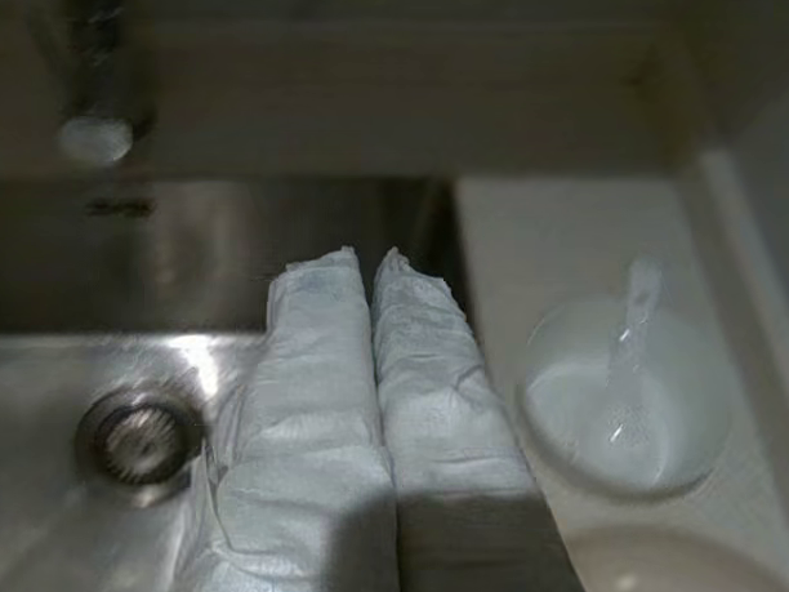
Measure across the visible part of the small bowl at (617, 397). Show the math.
Actual size: about 12.4 cm
Endpoints: (521, 377), (730, 421)
Size in the image = sqrt((730 - 521)^2 + (421 - 377)^2) = 214 px
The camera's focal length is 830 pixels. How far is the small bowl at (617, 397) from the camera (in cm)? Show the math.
Depth = focal length * actual size / size in the image = 830 * 12.4 / 214 = 48.1 cm
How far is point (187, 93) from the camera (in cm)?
65.0
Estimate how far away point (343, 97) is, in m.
0.650
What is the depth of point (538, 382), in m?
0.507
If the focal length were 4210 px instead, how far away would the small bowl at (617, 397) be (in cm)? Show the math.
Depth = focal length * actual size / size in the image = 4210 * 12.4 / 214 = 243.9 cm
